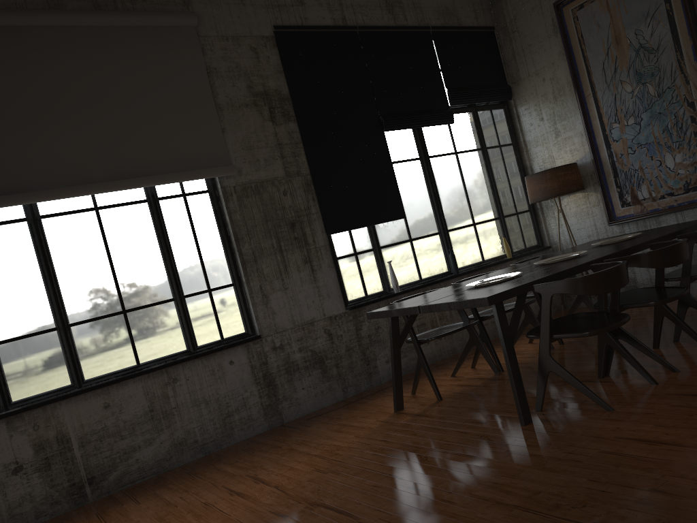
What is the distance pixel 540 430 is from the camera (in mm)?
4297

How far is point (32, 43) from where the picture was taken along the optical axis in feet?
18.3

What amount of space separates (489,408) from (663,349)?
1.83 meters

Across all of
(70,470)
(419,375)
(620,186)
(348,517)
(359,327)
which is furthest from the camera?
(620,186)

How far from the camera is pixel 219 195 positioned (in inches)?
257

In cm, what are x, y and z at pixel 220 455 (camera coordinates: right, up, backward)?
(-126, -171, -591)

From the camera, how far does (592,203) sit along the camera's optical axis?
333 inches

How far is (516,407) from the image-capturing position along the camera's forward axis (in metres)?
4.98

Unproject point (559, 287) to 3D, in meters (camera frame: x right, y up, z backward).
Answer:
(1.54, -0.05, -4.40)

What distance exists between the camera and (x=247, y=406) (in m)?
6.33

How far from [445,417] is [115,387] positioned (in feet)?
10.1

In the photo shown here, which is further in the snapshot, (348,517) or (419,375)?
(419,375)

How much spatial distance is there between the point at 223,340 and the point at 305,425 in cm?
124

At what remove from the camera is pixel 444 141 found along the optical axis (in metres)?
8.40

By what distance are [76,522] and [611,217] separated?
7.29m

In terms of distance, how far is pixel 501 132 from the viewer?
905 centimetres

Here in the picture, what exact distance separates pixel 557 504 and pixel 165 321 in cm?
422

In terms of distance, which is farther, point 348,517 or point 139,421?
point 139,421

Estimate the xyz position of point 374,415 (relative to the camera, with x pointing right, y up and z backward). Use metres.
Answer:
(0.26, -1.31, -5.91)

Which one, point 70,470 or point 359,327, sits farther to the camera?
point 359,327

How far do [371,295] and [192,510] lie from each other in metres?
3.59

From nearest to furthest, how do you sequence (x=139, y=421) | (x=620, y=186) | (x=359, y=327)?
1. (x=139, y=421)
2. (x=359, y=327)
3. (x=620, y=186)

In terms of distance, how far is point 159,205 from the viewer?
20.3ft
